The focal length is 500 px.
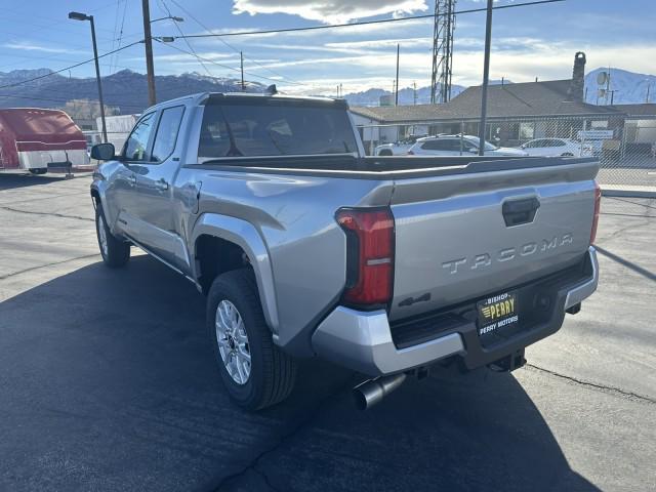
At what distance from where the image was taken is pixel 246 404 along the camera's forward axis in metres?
3.19

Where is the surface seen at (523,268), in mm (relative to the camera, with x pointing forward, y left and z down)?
(2848, -1106, 125)

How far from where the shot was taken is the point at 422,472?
105 inches

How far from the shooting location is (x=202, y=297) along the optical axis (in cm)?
556

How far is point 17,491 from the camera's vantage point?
2.55 m

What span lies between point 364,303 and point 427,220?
48 centimetres

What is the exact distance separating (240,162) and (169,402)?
1998 mm

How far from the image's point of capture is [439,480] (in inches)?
103

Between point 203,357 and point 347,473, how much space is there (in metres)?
1.84

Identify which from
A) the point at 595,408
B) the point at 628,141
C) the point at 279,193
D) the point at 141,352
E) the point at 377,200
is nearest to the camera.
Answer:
the point at 377,200

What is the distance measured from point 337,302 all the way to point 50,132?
20559 mm

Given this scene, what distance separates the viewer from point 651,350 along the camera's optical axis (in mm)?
4129

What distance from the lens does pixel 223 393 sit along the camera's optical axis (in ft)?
11.5

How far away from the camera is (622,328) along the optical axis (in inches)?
181

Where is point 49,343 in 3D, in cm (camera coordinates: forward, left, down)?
(439, 243, 86)

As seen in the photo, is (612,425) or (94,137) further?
(94,137)

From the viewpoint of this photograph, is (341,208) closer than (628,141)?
Yes

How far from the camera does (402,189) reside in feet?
7.37

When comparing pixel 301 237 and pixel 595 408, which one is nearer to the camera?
pixel 301 237

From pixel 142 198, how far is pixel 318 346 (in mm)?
3092

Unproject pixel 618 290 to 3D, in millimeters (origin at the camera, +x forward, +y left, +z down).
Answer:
(5723, -3308, 508)

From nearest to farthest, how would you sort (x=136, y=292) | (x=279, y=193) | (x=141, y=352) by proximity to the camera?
(x=279, y=193) → (x=141, y=352) → (x=136, y=292)

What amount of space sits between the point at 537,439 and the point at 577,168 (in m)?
1.64
